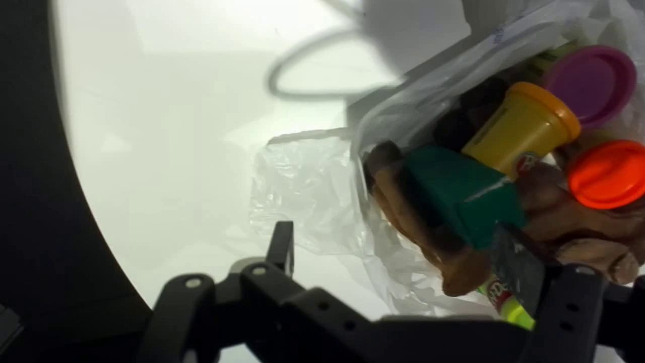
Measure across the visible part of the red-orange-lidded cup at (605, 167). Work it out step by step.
Real span ≈ 4.7 cm
Edges: (605, 141), (605, 209)
Span in the image = 209 - 141 = 68 px
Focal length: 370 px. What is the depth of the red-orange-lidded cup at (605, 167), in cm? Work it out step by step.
Distance = focal length * real span / span in the image = 370 * 4.7 / 68 = 25.6 cm
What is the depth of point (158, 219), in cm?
38.8
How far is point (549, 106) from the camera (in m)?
0.220
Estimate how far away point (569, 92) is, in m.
0.229
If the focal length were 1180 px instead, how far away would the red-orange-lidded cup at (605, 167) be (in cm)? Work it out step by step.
Distance = focal length * real span / span in the image = 1180 * 4.7 / 68 = 81.6 cm
